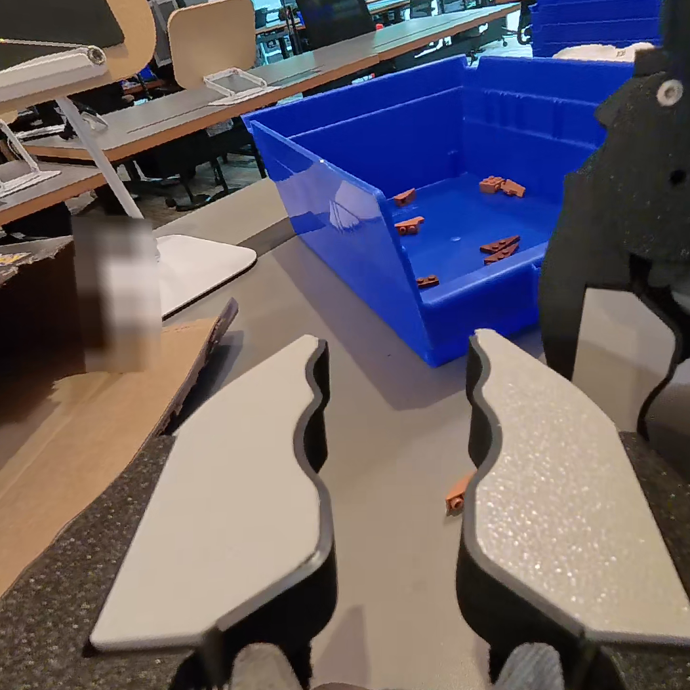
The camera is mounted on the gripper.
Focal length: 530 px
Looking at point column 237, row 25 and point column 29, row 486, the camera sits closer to point column 29, row 486.
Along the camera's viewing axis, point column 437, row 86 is 49 cm out.
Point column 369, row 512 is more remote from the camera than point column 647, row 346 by 7 cm.
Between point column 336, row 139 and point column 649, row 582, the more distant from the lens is point column 336, row 139.
